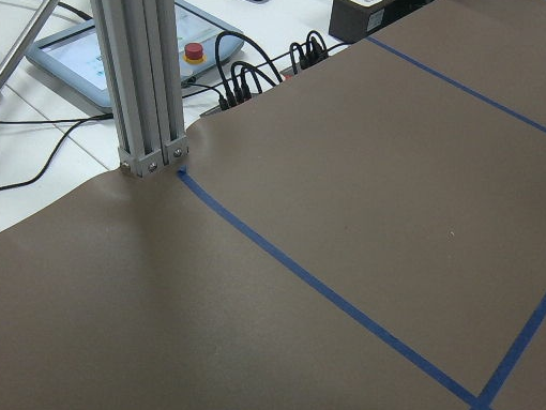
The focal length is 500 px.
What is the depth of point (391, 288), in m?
0.454
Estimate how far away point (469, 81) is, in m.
0.698
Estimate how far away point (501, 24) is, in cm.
82.4
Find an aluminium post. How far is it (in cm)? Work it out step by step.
Position in the image: (148, 73)
Endpoints: (105, 77), (180, 70)
Size in pixels = sqrt((180 - 105)^2 + (77 - 70)^2) = 75 px
True size: about 7.2 cm
Distance = focal length * true size / size in pixels = 500 * 7.2 / 75 = 48.0 cm
